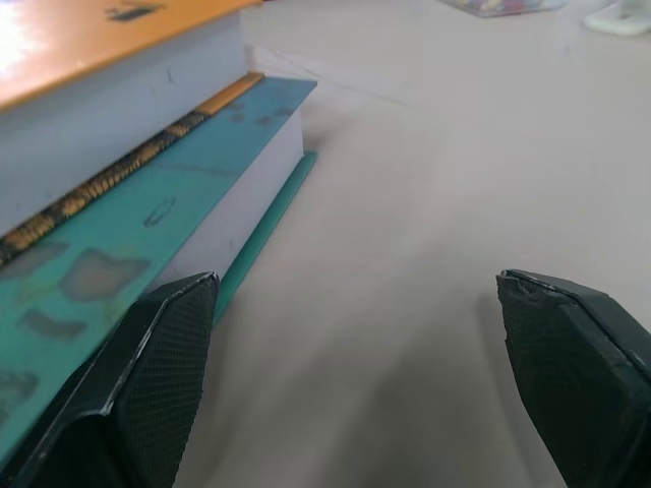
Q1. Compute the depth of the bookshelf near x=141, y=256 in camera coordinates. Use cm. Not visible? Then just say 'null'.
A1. null

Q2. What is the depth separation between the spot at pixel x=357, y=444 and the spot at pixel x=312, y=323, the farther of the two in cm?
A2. 2.3cm.

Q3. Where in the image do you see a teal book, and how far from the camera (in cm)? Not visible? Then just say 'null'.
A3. x=123, y=255, 8.6cm

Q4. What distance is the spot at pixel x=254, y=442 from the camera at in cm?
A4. 8.7cm.

